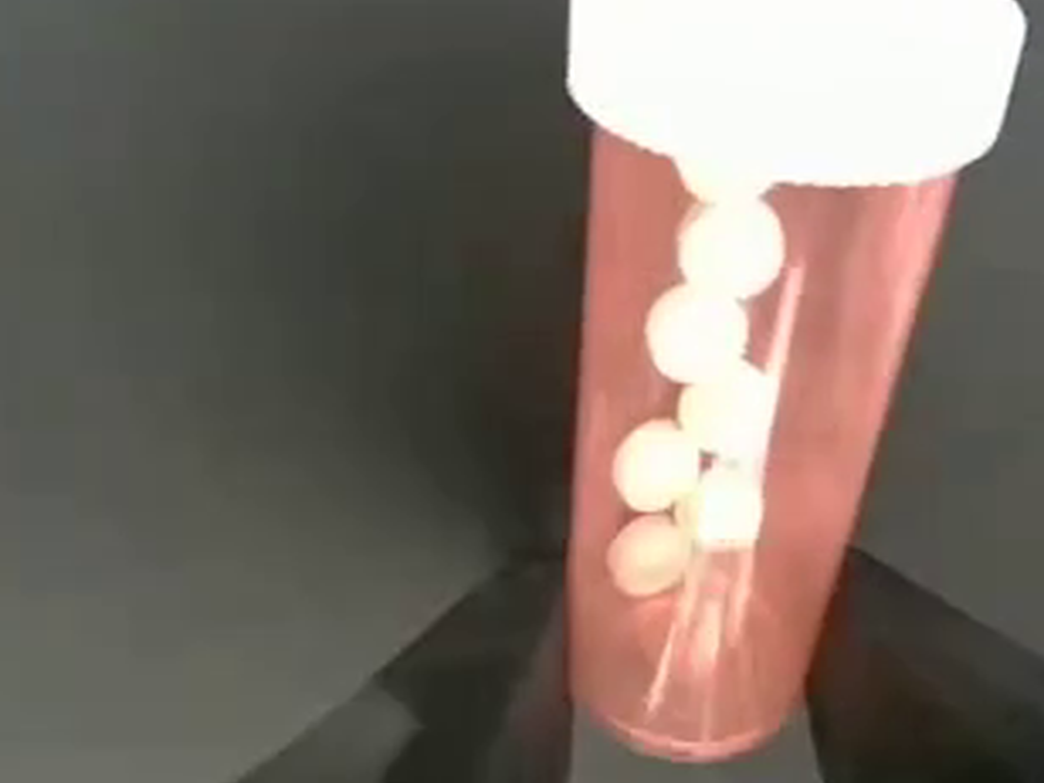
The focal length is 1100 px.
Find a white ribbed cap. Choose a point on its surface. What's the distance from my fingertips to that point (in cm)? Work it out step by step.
Where the fingertips would meet: at (673, 593), depth ≈ 11.0 cm
White ribbed cap: at (791, 55), depth ≈ 6.8 cm
Ahead = object depth − fingertip depth = 6.8 − 11.0 = -4.2 cm
Right of the fingertips ≈ 0.4 cm
Down from the fingertips ≈ -4.0 cm
Distance = √(ahead² + right² + down²) = √((-4.2)² + 0.4² + (-4.0)²) = 5.8 cm
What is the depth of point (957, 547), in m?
0.128
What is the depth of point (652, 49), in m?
0.069
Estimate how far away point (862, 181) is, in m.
0.069
